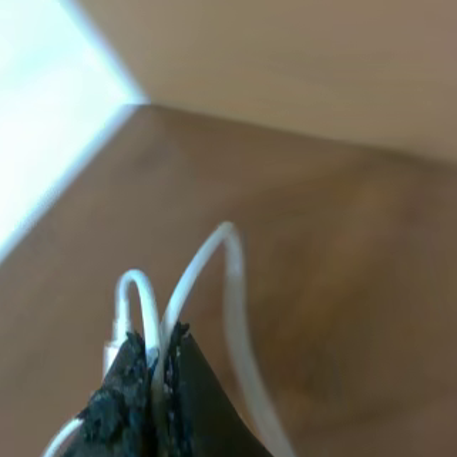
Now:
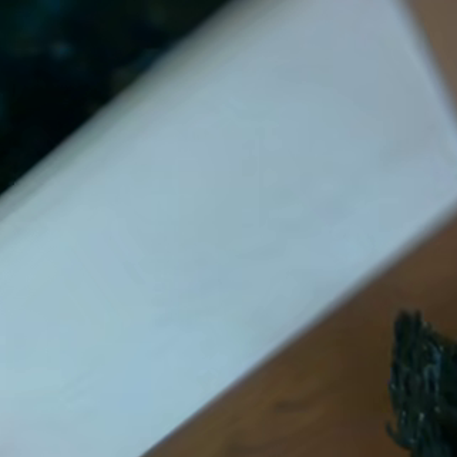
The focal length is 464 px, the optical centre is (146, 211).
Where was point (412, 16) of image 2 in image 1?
out of view
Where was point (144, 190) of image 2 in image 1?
out of view
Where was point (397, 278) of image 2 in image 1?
[64, 221]
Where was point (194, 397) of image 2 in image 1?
out of view
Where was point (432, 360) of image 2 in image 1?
on the gripper
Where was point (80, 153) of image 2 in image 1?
out of view
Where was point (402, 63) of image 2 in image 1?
out of view
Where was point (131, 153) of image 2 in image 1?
out of view
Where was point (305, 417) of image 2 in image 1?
out of view
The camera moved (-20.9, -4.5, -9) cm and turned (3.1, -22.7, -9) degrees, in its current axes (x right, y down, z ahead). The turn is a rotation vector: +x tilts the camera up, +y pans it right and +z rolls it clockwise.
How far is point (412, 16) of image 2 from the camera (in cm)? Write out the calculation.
In image 1: out of view, so can't triangulate
Depth by eye ≈ 48.5 cm
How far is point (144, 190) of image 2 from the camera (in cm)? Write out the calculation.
In image 1: out of view, so can't triangulate
Depth by eye ≈ 51.3 cm
